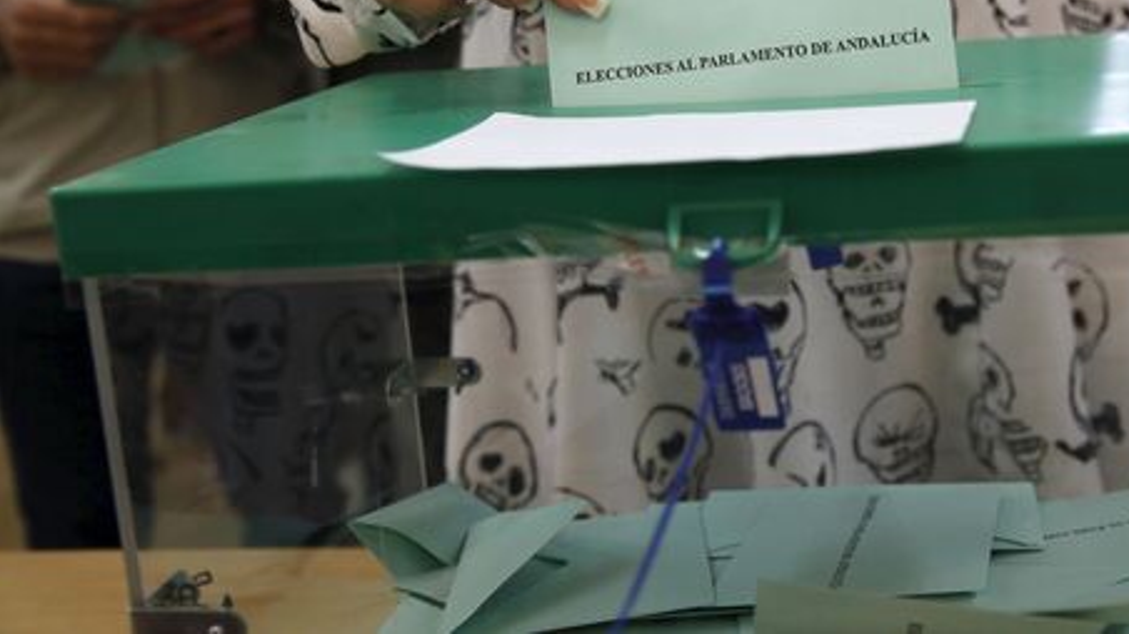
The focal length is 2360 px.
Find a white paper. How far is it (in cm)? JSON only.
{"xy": [688, 138], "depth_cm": 87.7}
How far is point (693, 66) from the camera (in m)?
0.963
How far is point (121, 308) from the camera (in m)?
0.938
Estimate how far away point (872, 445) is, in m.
1.145
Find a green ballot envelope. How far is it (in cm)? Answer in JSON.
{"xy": [768, 6], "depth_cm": 95.3}
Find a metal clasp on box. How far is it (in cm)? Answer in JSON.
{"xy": [725, 225], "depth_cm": 84.5}
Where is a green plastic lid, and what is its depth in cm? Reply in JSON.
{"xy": [1002, 168], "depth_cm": 83.1}
